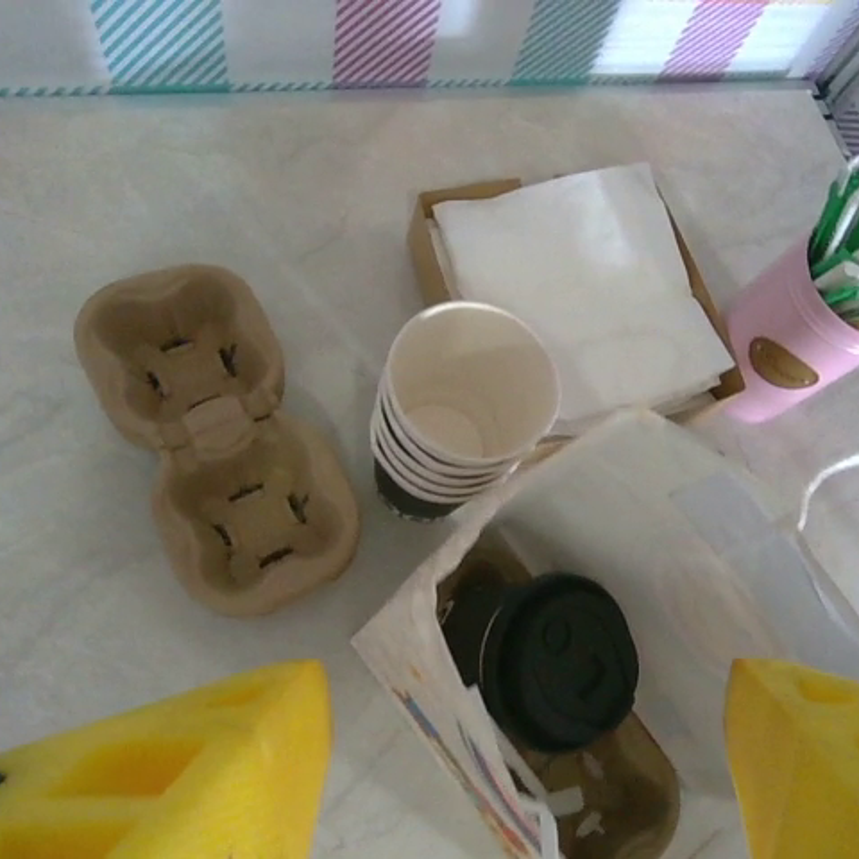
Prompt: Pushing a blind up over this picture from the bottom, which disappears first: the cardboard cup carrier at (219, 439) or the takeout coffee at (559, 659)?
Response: the takeout coffee

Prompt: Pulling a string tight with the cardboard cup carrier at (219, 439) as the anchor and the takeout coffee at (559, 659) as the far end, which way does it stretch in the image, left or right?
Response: right

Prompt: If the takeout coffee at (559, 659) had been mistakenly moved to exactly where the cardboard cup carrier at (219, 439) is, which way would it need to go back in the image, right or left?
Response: right

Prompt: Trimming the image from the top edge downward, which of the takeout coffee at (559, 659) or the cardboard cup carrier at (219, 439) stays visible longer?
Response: the takeout coffee

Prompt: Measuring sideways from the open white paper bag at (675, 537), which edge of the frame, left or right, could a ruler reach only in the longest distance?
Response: left

